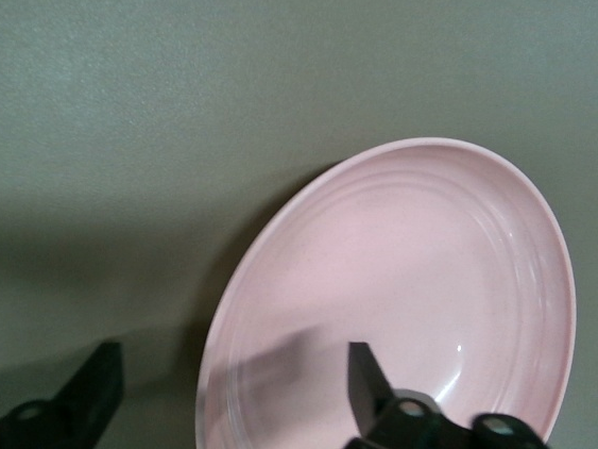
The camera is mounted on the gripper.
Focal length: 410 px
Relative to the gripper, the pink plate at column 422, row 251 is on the right.
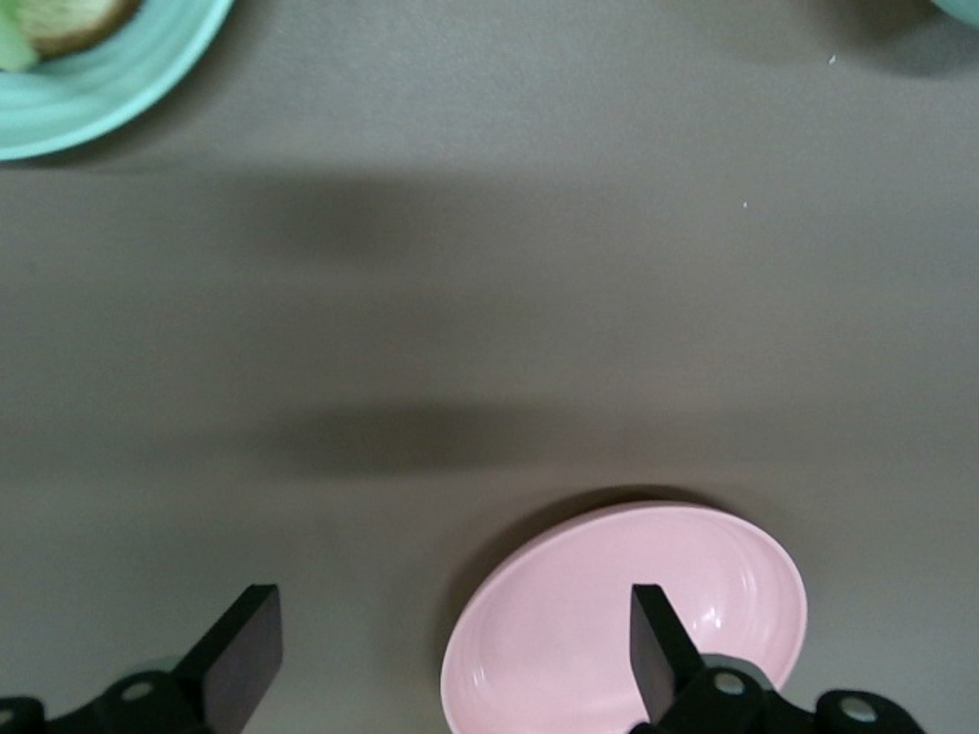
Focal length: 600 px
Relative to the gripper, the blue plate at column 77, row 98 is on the left.
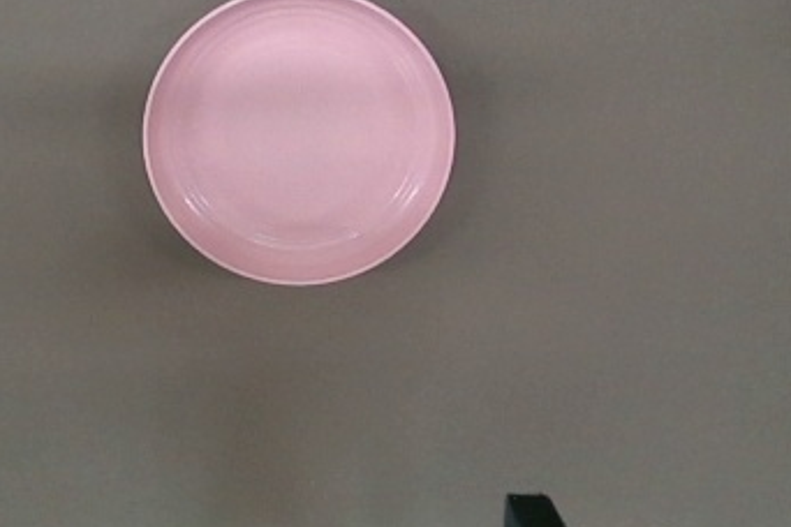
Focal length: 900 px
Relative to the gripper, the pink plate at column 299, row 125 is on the right.
